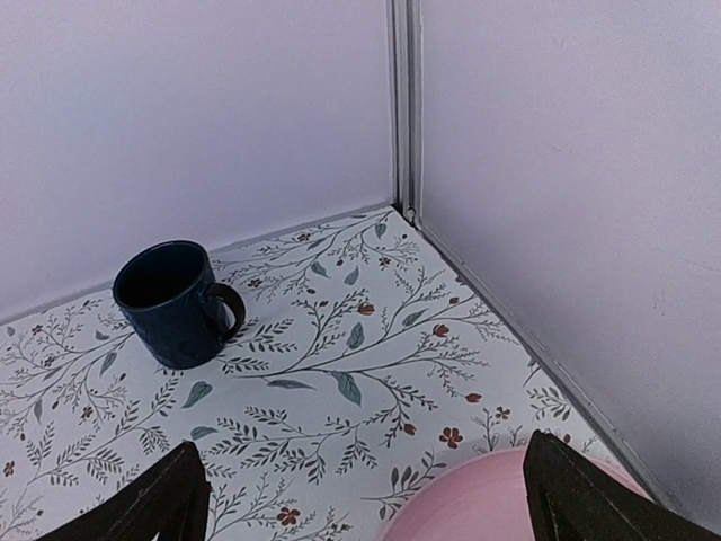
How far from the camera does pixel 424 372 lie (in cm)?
30.6

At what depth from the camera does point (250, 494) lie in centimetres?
22.8

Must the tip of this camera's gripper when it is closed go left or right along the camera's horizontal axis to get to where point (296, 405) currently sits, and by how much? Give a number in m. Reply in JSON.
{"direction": "left", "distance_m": 0.053}

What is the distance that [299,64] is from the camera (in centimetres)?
39.5

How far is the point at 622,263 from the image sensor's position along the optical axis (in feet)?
0.816

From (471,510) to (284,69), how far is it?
0.450 metres

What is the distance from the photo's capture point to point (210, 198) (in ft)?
1.451

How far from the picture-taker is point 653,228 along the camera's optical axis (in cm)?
21.3

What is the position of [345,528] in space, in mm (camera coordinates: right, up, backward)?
(-11, -168, -209)

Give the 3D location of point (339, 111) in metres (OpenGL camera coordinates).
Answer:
(-0.028, 0.194, -0.448)

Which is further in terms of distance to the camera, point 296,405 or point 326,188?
point 326,188

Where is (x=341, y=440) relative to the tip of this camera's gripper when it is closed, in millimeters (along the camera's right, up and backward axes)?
(-16, -73, -169)

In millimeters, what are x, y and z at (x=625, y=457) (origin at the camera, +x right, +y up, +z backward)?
(220, -157, -241)

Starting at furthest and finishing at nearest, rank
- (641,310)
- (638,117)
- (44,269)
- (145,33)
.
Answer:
(44,269), (145,33), (641,310), (638,117)

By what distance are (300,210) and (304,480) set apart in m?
0.351

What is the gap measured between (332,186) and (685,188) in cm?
41.0

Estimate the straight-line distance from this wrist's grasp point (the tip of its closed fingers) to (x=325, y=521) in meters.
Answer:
0.167

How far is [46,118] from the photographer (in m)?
0.301

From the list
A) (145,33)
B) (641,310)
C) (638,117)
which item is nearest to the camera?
(638,117)

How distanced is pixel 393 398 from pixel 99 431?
258mm

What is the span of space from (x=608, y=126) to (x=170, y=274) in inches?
15.34

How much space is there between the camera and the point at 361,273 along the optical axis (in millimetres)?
407

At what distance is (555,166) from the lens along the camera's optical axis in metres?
0.289

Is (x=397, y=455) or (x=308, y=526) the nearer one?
(x=308, y=526)

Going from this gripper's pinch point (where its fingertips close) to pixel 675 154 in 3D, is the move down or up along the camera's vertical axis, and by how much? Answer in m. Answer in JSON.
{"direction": "up", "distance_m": 0.125}

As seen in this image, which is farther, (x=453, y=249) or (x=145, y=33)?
(x=453, y=249)

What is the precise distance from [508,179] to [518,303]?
0.432 feet
